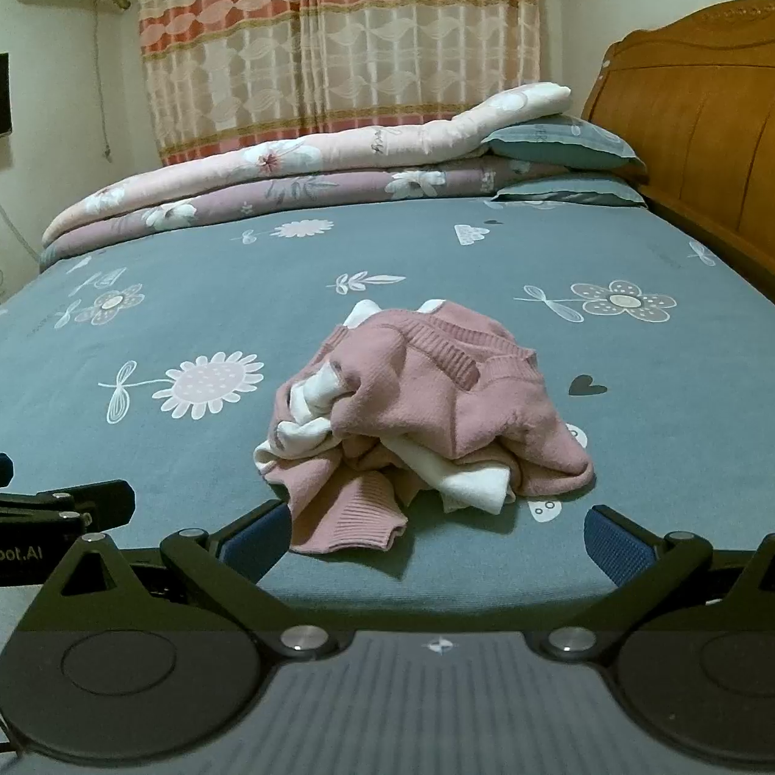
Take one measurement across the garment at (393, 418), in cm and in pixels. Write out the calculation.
Actual size ≈ 26.3 cm
Edge pixels: (255, 462), (539, 373)
Size in pixels = sqrt((539 - 255)^2 + (462 - 373)^2) = 298 px
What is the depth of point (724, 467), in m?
0.367
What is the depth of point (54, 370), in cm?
54.8
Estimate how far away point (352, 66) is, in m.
2.017
